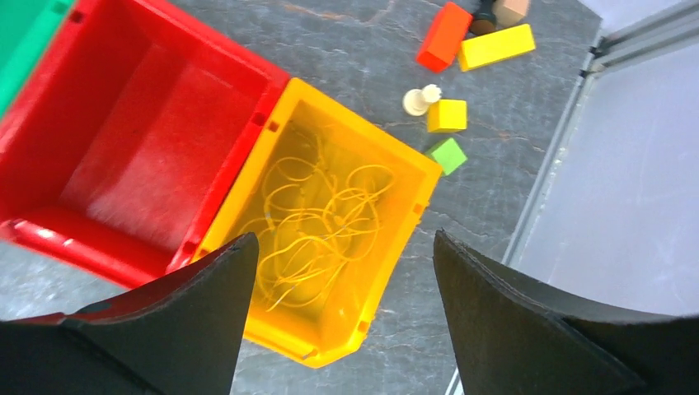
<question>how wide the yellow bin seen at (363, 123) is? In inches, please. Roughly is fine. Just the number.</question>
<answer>5</answer>
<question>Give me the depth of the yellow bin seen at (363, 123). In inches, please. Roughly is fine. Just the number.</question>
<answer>9</answer>
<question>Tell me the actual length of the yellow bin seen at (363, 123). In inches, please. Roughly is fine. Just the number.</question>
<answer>7</answer>
